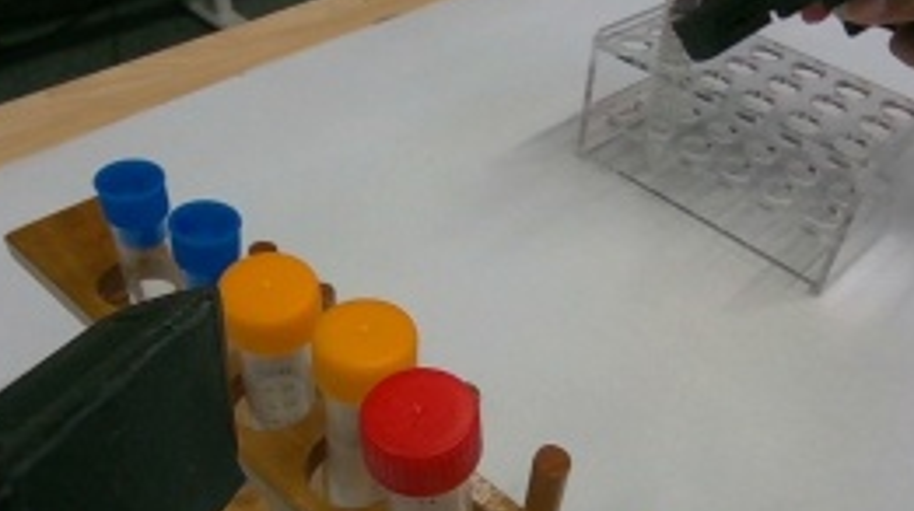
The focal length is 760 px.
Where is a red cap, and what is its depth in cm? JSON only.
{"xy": [421, 404], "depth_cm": 13.4}
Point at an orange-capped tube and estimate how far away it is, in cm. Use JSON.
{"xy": [267, 285], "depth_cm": 16.0}
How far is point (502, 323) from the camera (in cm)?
33.1
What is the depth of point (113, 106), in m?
0.470
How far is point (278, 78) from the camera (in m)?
0.471
